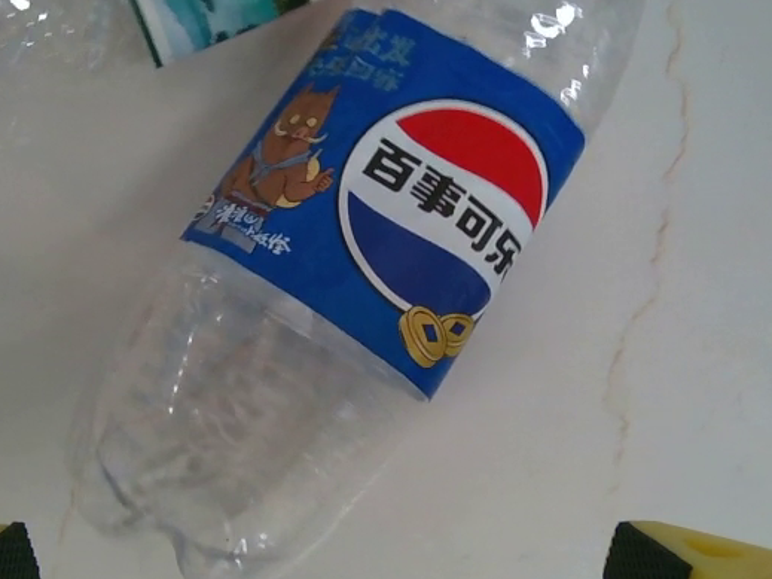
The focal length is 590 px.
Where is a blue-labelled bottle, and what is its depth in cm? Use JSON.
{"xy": [333, 276], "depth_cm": 12.9}
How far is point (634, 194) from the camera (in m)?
0.18
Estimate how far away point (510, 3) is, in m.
0.15
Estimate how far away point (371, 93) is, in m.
0.14
